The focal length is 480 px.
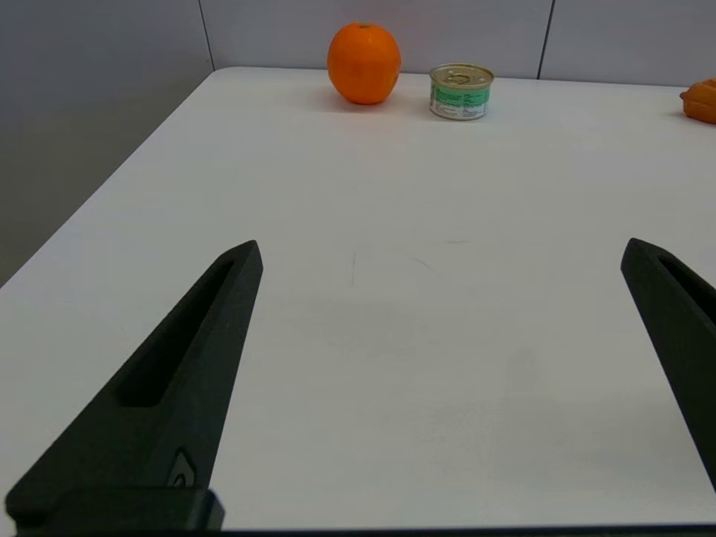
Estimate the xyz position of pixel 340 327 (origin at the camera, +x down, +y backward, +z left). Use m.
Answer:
(0.033, -0.271, 0.009)

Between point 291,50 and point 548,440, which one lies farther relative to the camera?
point 291,50

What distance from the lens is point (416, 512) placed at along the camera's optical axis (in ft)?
0.623

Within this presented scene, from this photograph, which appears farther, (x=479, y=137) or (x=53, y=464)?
(x=479, y=137)

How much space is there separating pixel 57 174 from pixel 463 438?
755 millimetres

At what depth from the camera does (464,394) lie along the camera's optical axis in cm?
23.1

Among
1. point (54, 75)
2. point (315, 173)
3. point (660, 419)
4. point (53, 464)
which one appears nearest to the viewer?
point (53, 464)

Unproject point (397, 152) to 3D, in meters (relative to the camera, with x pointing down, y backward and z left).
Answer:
(-0.104, -0.431, -0.036)

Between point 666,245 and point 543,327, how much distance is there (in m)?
0.133

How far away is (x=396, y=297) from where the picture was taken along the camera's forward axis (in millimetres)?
286

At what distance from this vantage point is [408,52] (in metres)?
0.578

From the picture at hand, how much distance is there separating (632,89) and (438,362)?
496 millimetres

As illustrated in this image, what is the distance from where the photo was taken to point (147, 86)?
25.54 inches

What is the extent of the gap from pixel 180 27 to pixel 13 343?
46.0cm

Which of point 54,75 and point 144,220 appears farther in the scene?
point 54,75

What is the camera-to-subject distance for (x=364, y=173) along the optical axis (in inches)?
15.87

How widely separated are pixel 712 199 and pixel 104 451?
43.8cm

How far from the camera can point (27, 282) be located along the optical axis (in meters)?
0.313

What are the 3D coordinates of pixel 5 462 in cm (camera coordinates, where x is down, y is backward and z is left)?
(8.3, -22.0, 14.9)

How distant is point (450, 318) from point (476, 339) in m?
0.021

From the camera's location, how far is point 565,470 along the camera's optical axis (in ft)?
0.649

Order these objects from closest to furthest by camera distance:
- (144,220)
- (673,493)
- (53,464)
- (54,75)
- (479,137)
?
(53,464) < (673,493) < (144,220) < (479,137) < (54,75)

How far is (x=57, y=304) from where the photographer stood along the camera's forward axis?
296 millimetres
